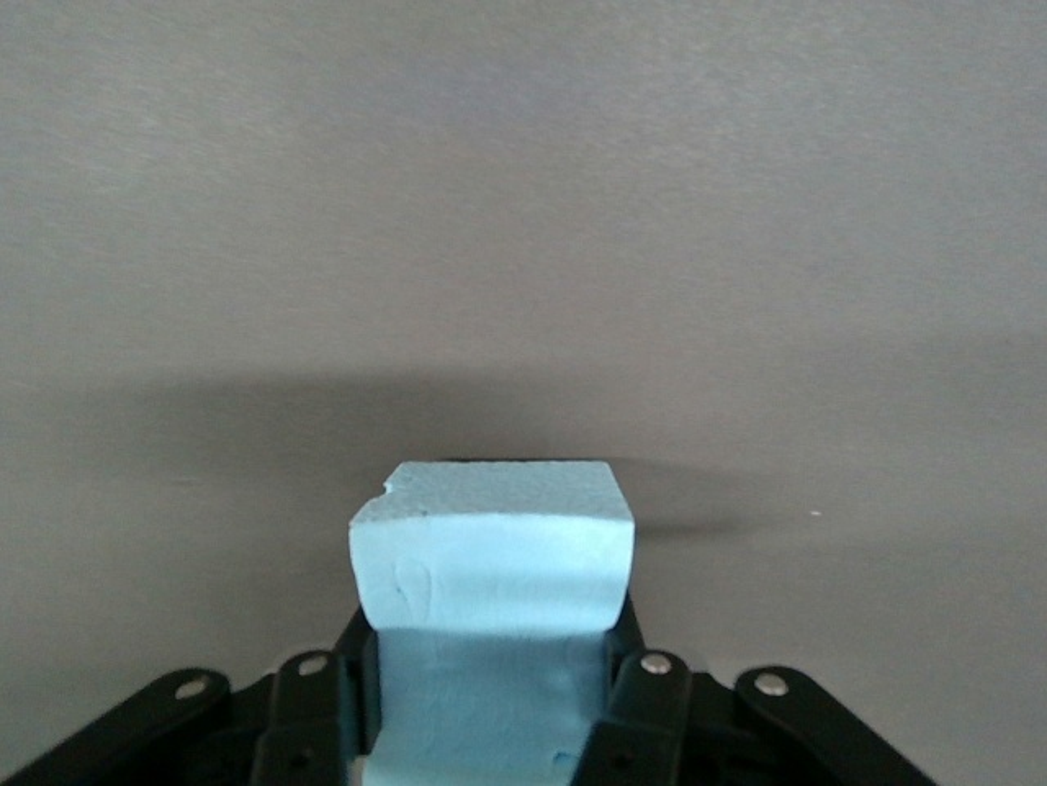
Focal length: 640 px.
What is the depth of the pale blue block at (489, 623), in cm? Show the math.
Physical size ≈ 5.1 cm
Edges: (372, 623), (612, 623)
Apparent size = 612 - 372 = 240 px
Distance from the camera = focal length · physical size / apparent size = 640 · 5.1 / 240 = 13.6 cm
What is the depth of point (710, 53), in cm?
16.2
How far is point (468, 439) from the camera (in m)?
0.188
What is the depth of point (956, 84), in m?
0.162
